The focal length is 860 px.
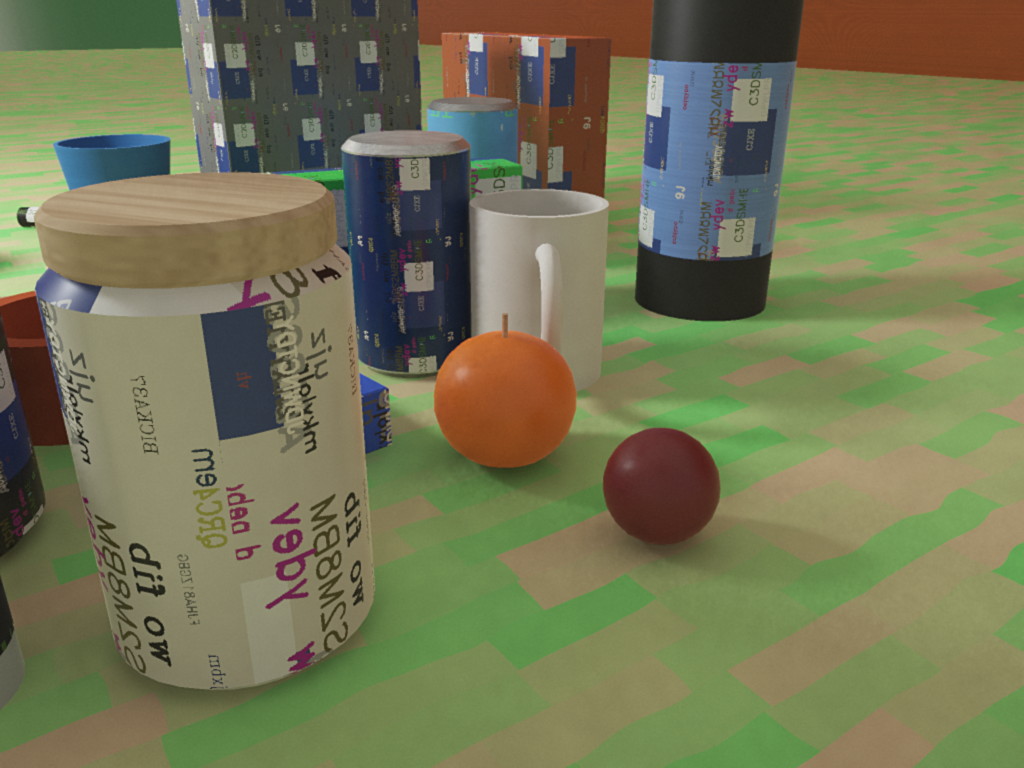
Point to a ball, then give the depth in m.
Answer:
(661, 486), 0.296 m

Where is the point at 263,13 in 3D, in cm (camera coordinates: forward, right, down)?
(60.7, -17.6, -26.2)

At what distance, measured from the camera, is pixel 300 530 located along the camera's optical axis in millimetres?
234

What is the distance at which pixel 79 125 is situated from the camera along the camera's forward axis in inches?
58.25

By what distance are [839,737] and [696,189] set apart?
35.8cm

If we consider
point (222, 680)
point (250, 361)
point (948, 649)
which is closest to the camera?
point (250, 361)

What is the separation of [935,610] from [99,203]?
0.281 m

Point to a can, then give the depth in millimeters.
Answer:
(409,247), 431 millimeters

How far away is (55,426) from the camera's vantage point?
1.269ft

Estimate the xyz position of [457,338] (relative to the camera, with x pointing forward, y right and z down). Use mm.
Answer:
(463, -29, -24)

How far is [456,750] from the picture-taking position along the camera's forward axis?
23.0 cm

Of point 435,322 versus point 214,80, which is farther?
point 214,80

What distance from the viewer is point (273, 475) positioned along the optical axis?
0.224 m

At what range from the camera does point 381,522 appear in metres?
0.333

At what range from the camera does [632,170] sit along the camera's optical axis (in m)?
1.075

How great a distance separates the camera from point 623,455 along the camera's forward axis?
307mm

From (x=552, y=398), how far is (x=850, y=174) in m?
0.852

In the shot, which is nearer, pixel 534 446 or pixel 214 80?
pixel 534 446

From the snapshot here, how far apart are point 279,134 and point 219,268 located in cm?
48.0
